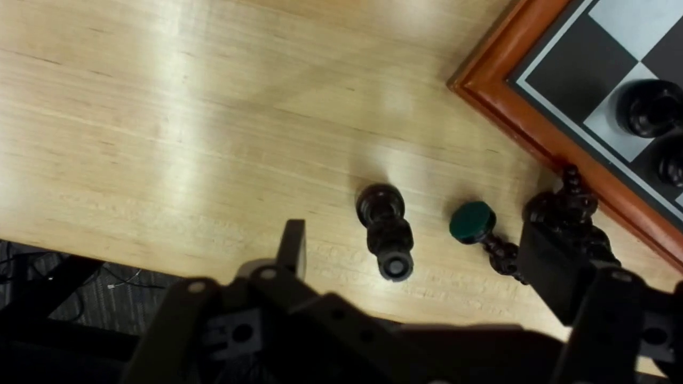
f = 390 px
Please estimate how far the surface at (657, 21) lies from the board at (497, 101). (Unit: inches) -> Approximately 3.3 in.
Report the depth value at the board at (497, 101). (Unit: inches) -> The board at (497, 101) sits about 8.4 in away.
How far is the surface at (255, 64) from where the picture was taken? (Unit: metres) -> I'd say 0.223 m.
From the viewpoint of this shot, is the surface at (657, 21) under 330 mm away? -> Yes
